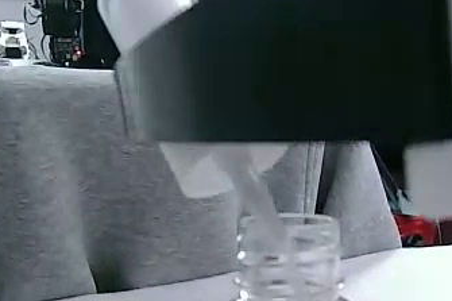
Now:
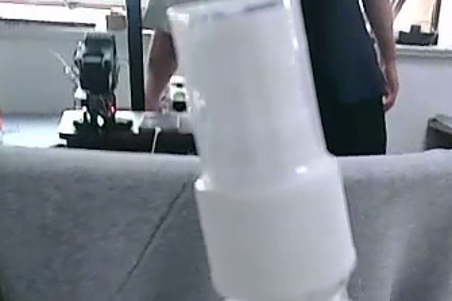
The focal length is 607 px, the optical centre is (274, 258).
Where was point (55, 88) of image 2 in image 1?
out of view
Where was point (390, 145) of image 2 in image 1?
hidden
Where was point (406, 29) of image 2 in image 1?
out of view
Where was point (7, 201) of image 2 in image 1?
out of view
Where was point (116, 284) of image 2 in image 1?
out of view
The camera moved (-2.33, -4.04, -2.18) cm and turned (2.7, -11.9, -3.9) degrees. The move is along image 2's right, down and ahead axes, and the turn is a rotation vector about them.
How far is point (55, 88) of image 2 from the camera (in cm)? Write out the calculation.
Same point in image 1: out of view, so can't triangulate
Depth ≈ 171.4 cm
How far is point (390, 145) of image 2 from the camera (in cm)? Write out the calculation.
Same point in image 1: hidden, so can't triangulate
Depth ≈ 220.8 cm
